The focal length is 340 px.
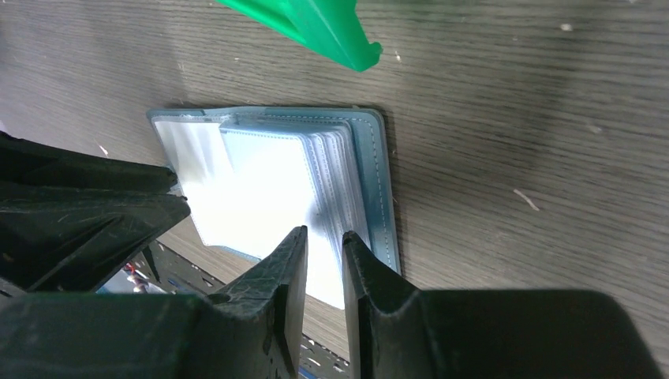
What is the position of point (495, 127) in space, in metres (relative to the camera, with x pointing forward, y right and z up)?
(0.102, 0.050, 0.020)

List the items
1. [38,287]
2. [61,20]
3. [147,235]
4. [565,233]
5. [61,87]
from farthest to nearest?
1. [61,87]
2. [61,20]
3. [147,235]
4. [38,287]
5. [565,233]

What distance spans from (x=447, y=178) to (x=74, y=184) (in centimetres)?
19.0

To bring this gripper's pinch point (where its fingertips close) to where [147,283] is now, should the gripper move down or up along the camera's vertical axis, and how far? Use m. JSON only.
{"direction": "down", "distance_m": 0.105}

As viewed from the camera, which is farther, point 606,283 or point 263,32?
point 263,32

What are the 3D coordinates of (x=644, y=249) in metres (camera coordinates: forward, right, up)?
(0.096, 0.089, -0.016)

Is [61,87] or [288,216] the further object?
[61,87]

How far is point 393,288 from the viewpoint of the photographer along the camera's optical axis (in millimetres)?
81

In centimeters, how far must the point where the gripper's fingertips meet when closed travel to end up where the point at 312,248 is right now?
1.5

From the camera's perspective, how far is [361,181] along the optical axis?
0.137 metres

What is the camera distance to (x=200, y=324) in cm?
3.7

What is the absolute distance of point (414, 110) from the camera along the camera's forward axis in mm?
114

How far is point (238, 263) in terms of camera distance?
0.265 meters

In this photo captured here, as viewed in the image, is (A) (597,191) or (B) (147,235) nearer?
(A) (597,191)

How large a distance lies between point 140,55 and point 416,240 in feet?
0.590

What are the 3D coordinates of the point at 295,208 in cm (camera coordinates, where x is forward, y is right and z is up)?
(15.1, -1.5, -0.6)

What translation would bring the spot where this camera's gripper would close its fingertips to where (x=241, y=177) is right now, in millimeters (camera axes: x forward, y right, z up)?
(14, -39, 26)

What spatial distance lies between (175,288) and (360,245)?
349 millimetres

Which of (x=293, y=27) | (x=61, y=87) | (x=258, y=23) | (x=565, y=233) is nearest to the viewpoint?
(x=293, y=27)

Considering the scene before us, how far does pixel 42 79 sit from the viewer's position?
0.301 meters

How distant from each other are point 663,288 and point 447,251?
0.209ft

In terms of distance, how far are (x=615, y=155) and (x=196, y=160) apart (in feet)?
0.618

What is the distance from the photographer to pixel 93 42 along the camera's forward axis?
0.704ft

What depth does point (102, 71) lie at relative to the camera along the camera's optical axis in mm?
228

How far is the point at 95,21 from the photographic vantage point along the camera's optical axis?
0.657 feet

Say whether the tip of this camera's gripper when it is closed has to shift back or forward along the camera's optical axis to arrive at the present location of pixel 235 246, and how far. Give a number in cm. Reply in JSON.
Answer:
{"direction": "forward", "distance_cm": 7.1}

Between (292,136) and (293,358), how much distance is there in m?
0.076
